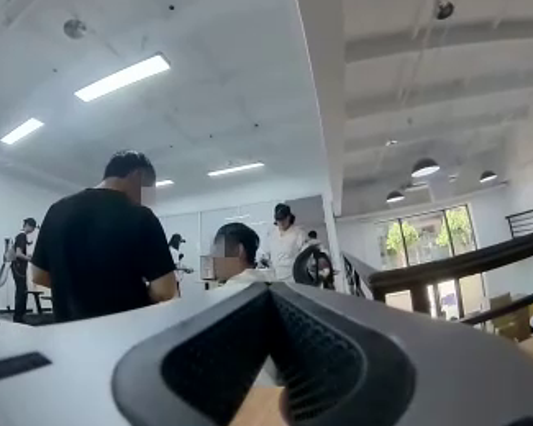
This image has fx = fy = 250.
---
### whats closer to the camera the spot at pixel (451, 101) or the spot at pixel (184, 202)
spot at pixel (451, 101)

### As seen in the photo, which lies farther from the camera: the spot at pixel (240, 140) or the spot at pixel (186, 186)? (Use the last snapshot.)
spot at pixel (186, 186)

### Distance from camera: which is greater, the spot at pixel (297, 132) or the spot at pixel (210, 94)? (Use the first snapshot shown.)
spot at pixel (297, 132)

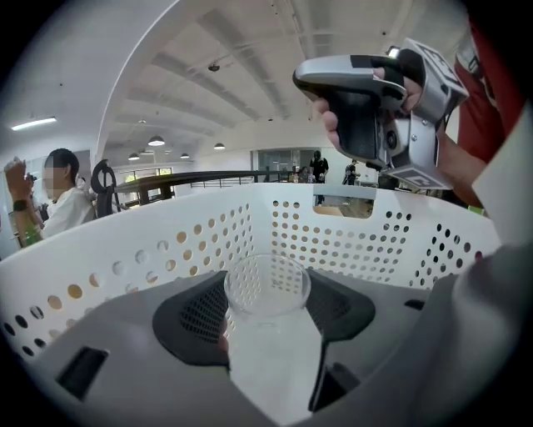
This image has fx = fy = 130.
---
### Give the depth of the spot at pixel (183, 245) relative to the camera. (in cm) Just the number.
10

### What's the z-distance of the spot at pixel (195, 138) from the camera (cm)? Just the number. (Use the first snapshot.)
505

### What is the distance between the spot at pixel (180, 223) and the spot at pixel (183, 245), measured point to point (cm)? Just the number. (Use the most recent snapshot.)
2

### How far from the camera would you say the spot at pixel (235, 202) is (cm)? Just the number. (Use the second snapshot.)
17

